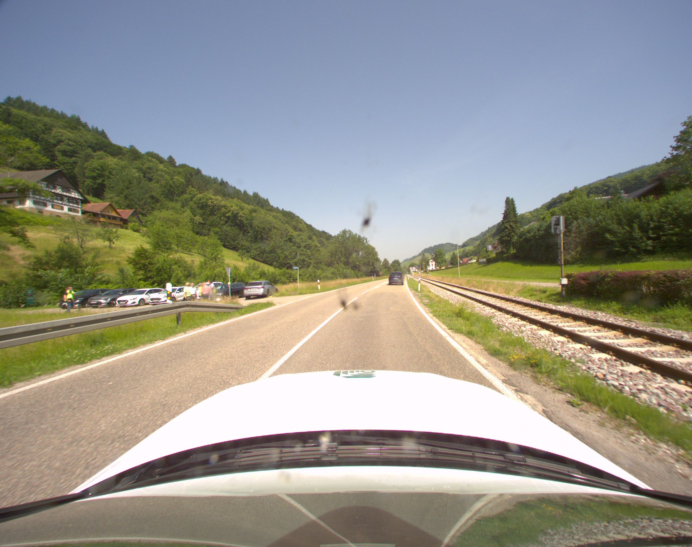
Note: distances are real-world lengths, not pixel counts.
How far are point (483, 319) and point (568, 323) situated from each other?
106 inches

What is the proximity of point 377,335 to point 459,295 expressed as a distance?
43.2 ft

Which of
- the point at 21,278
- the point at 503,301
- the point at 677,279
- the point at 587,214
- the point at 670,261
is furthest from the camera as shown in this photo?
the point at 587,214

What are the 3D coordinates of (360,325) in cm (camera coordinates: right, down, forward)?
(30, 163, 803)

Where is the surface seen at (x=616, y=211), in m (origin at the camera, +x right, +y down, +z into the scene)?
(41.34, -9.27, 40.33)

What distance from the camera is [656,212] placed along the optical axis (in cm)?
3633

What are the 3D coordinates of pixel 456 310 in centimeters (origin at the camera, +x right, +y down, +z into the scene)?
(374, 135, 917)

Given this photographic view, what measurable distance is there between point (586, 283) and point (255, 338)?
14188mm

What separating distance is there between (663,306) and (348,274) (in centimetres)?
6767

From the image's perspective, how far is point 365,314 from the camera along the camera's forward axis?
10.1m

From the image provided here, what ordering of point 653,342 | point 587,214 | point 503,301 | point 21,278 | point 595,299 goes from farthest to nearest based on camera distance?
point 587,214
point 21,278
point 503,301
point 595,299
point 653,342

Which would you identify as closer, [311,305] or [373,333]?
[373,333]

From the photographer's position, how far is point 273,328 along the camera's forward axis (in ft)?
25.0

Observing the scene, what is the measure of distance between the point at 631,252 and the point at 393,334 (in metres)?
51.3

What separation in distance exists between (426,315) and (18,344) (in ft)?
31.7

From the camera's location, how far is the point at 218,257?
55732 millimetres

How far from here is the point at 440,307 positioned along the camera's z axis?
1083 cm

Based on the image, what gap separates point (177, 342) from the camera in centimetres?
601

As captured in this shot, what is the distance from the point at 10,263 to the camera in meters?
41.1

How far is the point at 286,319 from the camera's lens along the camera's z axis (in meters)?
9.25

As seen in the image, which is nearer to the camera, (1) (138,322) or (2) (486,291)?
(1) (138,322)

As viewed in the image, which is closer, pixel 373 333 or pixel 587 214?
pixel 373 333

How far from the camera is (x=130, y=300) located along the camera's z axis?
21.8 metres
